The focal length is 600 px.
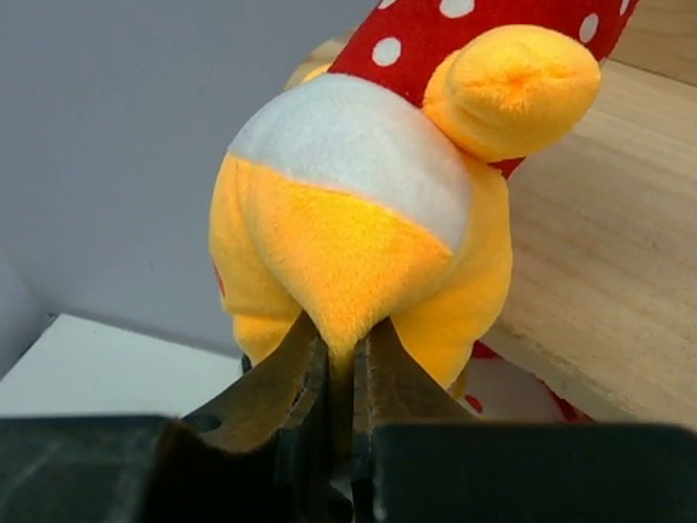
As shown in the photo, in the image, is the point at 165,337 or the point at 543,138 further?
the point at 165,337

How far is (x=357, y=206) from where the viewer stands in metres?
0.123

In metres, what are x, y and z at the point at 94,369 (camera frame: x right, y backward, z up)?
(-0.307, -0.738, -0.131)

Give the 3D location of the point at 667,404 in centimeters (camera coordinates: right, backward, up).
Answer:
(8.9, -16.5, -4.0)

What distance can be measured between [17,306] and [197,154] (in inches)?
17.23

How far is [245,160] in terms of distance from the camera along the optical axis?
14.1 cm

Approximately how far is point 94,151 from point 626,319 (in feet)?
1.611

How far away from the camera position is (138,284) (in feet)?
2.204

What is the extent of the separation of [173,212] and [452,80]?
0.479 m

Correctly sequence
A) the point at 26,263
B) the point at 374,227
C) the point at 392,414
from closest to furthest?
1. the point at 392,414
2. the point at 374,227
3. the point at 26,263

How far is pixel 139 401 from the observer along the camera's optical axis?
0.700 m

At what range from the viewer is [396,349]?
0.350 feet

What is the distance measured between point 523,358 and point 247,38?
1.049ft

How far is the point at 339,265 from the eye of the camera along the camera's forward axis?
0.398ft

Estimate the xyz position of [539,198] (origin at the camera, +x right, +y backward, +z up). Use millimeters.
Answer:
(75, -233, 25)

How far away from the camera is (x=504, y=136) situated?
0.419 feet

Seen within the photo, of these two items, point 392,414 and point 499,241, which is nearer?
point 392,414

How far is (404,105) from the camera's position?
0.135m

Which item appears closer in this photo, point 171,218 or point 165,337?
point 171,218

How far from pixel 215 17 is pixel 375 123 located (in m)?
0.329

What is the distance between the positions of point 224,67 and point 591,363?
353mm

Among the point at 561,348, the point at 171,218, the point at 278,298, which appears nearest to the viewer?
the point at 278,298

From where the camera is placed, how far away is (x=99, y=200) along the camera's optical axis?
1.932ft
